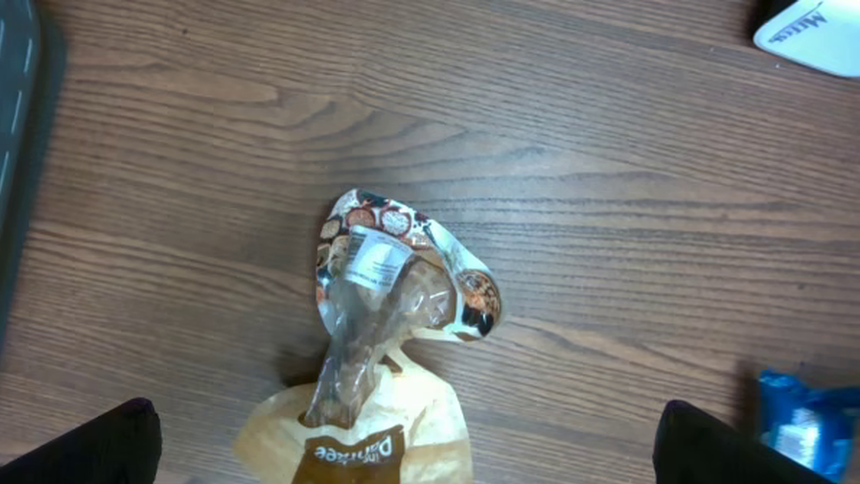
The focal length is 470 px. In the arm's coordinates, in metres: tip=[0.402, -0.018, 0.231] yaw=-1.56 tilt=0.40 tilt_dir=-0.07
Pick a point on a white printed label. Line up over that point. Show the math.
White printed label: pixel (377, 255)
Going straight down, the gripper lands at: (388, 299)
Gap right in the picture ≈ -0.008 m
Gap up in the picture ≈ 0.027 m
Picture right, in the arm's axes = (cos(yaw), sin(yaw)) = (cos(-1.56), sin(-1.56)) = (0.011, -1.000)
Picture up, in the arm's axes = (-sin(yaw), cos(yaw)) = (1.000, 0.011)
Move = gap right × picture right + gap up × picture up = -0.008 × (0.011, -1.000) + 0.027 × (1.000, 0.011) = (0.027, 0.008) m
New position = tip + move = (0.402, -0.018) + (0.027, 0.008) = (0.429, -0.010) m
Length of the move = √(0.027² + 0.008²) = 0.028 m
Lined up before moving (within 0.02 m)? 0.028 ≥ 0.02, so no
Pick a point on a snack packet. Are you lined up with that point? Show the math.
Snack packet: pixel (351, 442)
Going straight down, the gripper lands at: (388, 299)
Gap right in the picture ≈ -0.023 m
Gap up in the picture ≈ -0.089 m
Picture right, in the arm's axes = (cos(yaw), sin(yaw)) = (cos(-1.56), sin(-1.56)) = (0.011, -1.000)
Picture up, in the arm's axes = (-sin(yaw), cos(yaw)) = (1.000, 0.011)
Move = gap right × picture right + gap up × picture up = -0.023 × (0.011, -1.000) + (-0.089) × (1.000, 0.011) = (-0.089, 0.022) m
New position = tip + move = (0.402, -0.018) + (-0.089, 0.022) = (0.313, 0.004) m
Length of the move = √((-0.089)² + 0.022²) = 0.092 m
Lined up (within 0.02 m)? 0.092 ≥ 0.02, so no
